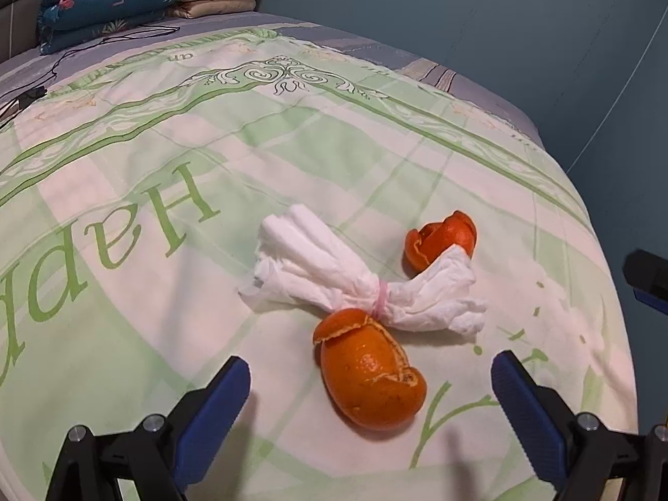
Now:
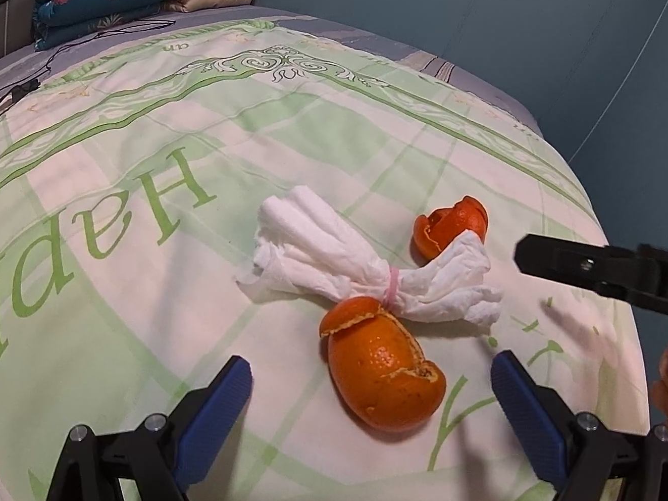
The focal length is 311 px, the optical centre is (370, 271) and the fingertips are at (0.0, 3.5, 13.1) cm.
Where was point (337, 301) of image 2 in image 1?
[329, 311]
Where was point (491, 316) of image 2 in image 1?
[475, 326]
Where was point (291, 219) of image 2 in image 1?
[288, 236]
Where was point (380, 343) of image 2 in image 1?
[365, 350]
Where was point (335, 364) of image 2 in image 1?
[326, 369]
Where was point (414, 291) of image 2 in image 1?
[401, 302]
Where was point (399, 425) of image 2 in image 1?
[382, 425]
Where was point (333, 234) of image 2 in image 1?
[327, 250]
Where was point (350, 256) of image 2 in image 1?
[341, 271]
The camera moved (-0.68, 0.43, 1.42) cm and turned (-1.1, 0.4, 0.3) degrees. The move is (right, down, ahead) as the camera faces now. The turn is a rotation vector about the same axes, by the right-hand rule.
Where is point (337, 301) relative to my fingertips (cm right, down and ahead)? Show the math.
Match in image 1: (329, 311)
Lens distortion: small
With the camera's turn undone = (329, 311) rotated by (1.1, -0.4, -0.3) degrees = (327, 305)
Parallax in x = 327 - 337 = -10 px
Pixels from centre = 327 - 370 = -43 px
Depth = (focal length * move right - pixels from centre * move ahead) / parallax = (311 * (-0.68) - (-43) * 1.42) / (-10) = (-211.48 - (-61.06)) / (-10) = -150.42 / (-10) = 15.0 cm
Right of the camera = (x - centre x) * depth / focal length = (337 - 370) * 15.0 / 311 = -1.6 cm
Down from the camera = (y - centre y) * depth / focal length = (301 - 271) * 15.0 / 311 = 1.4 cm
From the fingertips = (right, down, depth) - fingertips = (-1.6, 1.4, 15.0) - (0.0, 3.5, 13.1) = (-1.6, -2.1, 1.9) cm
Would closing now pinch that exact spot? no
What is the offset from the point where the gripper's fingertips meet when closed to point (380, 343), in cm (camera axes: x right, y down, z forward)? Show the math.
Match in image 1: (365, 350)
Lens distortion: small
With the camera's turn undone = (365, 350) rotated by (1.1, -0.4, -0.3) degrees = (363, 344)
Parallax in x = 363 - 380 = -17 px
Pixels from centre = 363 - 370 = -7 px
Depth = (focal length * move right - pixels from centre * move ahead) / parallax = (311 * (-0.68) - (-7) * 1.42) / (-17) = (-211.48 - (-9.94)) / (-17) = -201.54 / (-17) = 11.9 cm
Right of the camera = (x - centre x) * depth / focal length = (380 - 370) * 11.9 / 311 = 0.4 cm
Down from the camera = (y - centre y) * depth / focal length = (343 - 271) * 11.9 / 311 = 2.8 cm
From the fingertips = (right, down, depth) - fingertips = (0.4, 2.8, 11.9) - (0.0, 3.5, 13.1) = (0.4, -0.7, -1.2) cm
Would closing now pinch that exact spot? maybe
